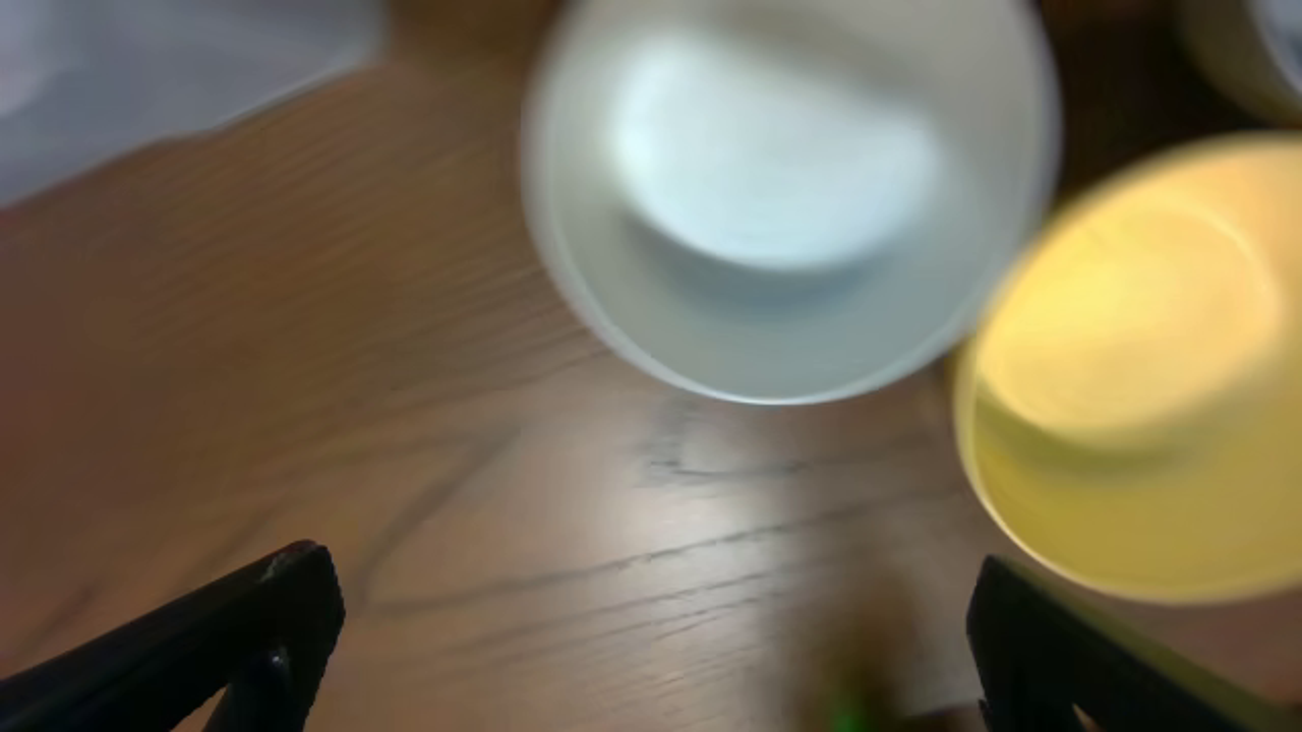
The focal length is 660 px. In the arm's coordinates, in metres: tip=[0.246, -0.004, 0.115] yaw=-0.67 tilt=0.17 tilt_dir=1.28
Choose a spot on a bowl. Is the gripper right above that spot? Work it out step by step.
Bowl: at (794, 151)
Where the gripper would land: (670, 378)
Error right in the image ≈ 0.036 m
Error up in the image ≈ 0.067 m
Image right, in the arm's axes = (cos(yaw), sin(yaw)) = (cos(-0.67), sin(-0.67)) = (0.784, -0.621)
Image up, in the arm's axes = (-sin(yaw), cos(yaw)) = (0.621, 0.784)
Move = error right * image right + error up * image up = 0.036 * (0.784, -0.621) + 0.067 * (0.621, 0.784) = (0.070, 0.030) m
Target = tip + move = (0.246, -0.004) + (0.070, 0.030) = (0.316, 0.026) m
Distance to move = sqrt(0.070^2 + 0.030^2) = 0.076 m
Lined up (within 0.02 m)? 0.076 >= 0.02, so no
